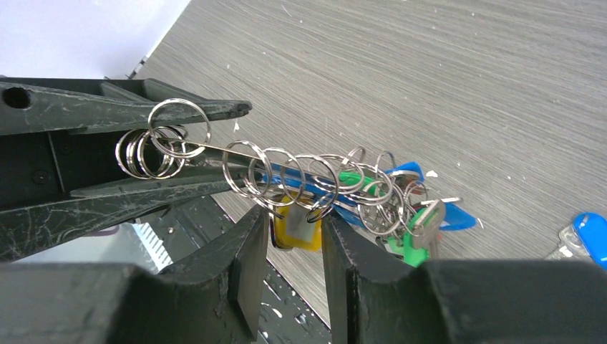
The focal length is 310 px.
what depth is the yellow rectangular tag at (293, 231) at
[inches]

Looks like 5.9 inches.

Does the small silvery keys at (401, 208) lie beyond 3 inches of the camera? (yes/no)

Yes

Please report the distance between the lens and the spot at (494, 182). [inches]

Looks like 11.5 inches.

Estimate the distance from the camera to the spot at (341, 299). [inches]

The camera is 2.9 inches from the spot at (341, 299).

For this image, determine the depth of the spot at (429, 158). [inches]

12.8 inches from the camera.

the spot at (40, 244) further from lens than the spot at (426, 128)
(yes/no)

No

